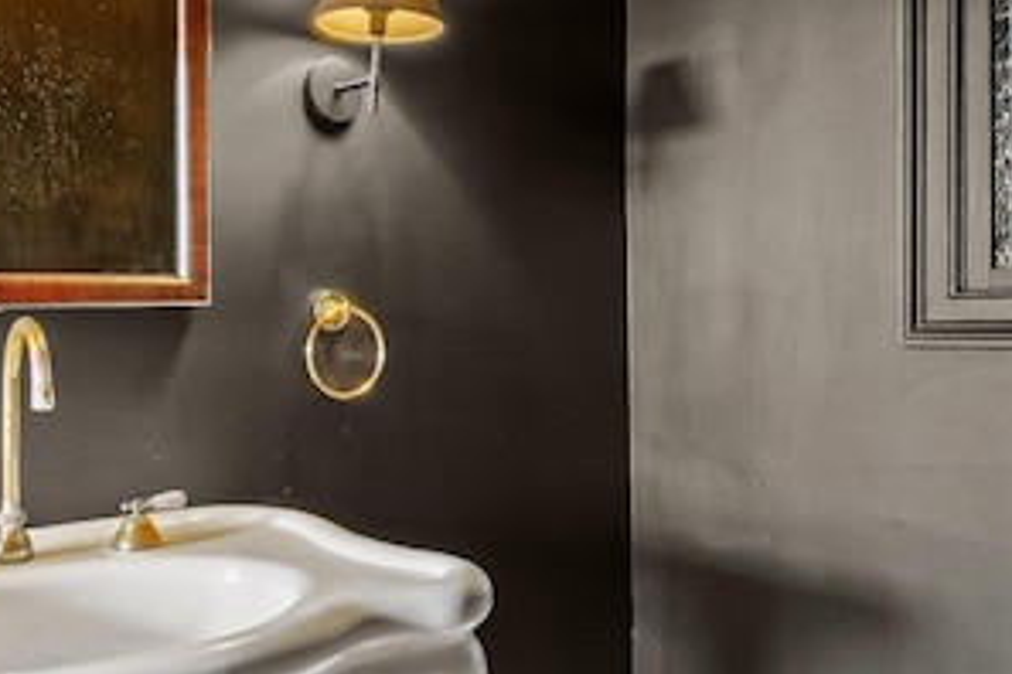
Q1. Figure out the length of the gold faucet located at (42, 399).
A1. 27.3cm

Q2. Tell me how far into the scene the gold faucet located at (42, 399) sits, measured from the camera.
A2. 137.4cm

